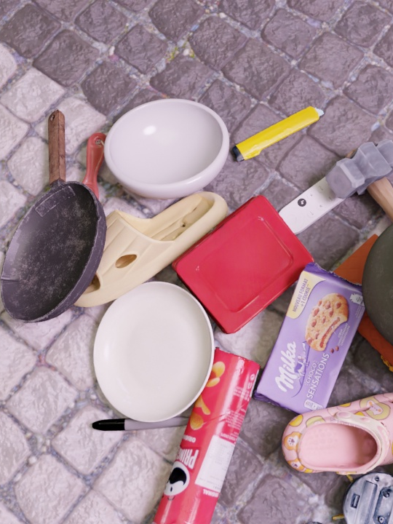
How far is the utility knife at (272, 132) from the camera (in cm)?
100.5
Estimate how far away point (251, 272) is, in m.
0.83
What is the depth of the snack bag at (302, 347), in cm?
86.7
